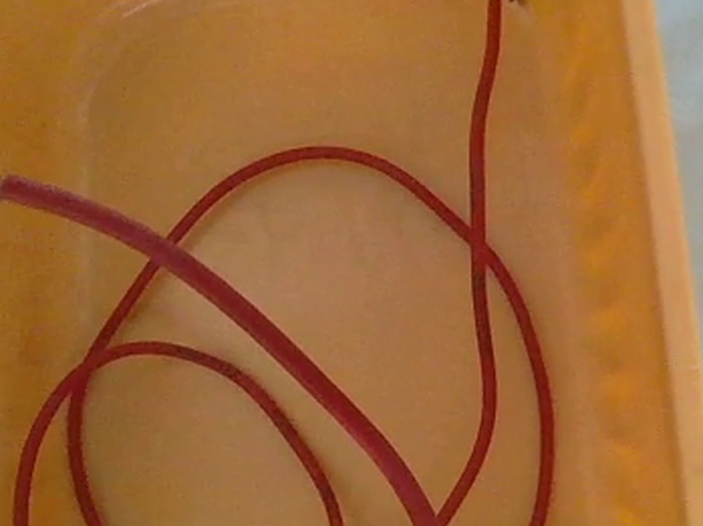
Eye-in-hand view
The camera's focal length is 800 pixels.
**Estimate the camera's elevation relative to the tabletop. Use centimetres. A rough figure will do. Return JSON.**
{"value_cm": 20}

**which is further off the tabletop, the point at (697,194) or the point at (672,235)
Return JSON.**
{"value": "point at (672,235)"}

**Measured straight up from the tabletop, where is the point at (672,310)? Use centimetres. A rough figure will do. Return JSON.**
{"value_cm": 7}

